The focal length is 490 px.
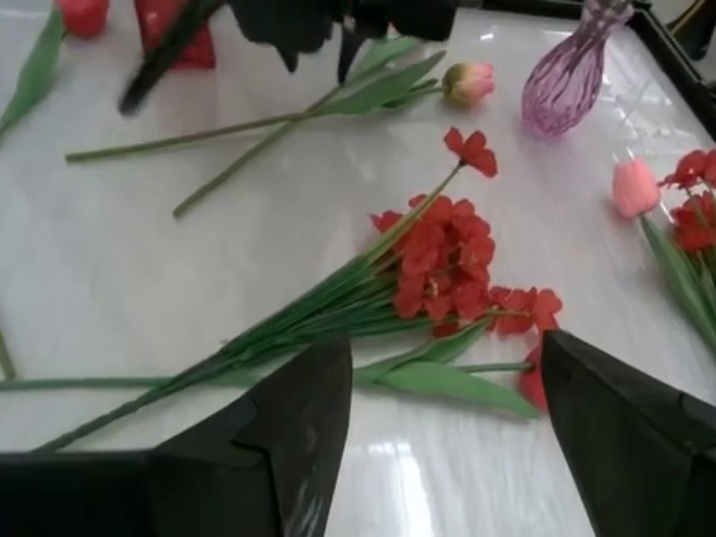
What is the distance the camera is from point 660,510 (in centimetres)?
6.1

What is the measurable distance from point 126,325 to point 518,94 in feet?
1.264

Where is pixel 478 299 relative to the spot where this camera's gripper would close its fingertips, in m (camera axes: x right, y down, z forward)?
(0.050, -0.001, 0.171)

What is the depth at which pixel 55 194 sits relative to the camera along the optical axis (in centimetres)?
31.9

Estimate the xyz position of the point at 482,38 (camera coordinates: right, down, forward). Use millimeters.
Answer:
(131, -240, 492)

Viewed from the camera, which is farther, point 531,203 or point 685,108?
point 685,108

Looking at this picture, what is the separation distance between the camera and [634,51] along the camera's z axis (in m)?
0.529

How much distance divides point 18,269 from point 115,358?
3.21 inches

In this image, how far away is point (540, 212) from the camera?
0.371m

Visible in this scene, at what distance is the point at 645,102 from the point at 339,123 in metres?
0.332

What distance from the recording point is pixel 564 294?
12.99 inches

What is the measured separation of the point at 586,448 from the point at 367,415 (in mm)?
195

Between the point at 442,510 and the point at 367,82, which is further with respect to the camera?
the point at 367,82

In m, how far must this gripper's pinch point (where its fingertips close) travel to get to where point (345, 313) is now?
0.172

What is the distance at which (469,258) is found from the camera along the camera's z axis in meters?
0.281

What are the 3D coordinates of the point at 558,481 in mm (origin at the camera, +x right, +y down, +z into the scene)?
(112, 119, 258)

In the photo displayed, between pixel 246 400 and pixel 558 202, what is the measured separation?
364mm

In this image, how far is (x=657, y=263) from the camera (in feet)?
1.170

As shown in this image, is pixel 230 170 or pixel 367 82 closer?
pixel 230 170

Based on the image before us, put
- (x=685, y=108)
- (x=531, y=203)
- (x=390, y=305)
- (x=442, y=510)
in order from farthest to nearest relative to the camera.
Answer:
(x=685, y=108)
(x=531, y=203)
(x=390, y=305)
(x=442, y=510)

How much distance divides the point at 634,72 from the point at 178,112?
47.0 centimetres

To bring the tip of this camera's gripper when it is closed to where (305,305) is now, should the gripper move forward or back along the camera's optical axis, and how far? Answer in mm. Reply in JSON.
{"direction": "forward", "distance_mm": 166}

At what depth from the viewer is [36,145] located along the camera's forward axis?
33.9 cm

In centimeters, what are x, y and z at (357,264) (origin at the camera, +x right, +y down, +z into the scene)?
(0.0, -0.2, 27.8)

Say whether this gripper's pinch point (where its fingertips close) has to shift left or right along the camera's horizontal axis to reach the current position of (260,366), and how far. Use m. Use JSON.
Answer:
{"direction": "left", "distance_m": 0.073}

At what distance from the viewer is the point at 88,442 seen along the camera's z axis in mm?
244

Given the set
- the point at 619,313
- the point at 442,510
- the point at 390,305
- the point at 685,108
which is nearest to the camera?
the point at 442,510
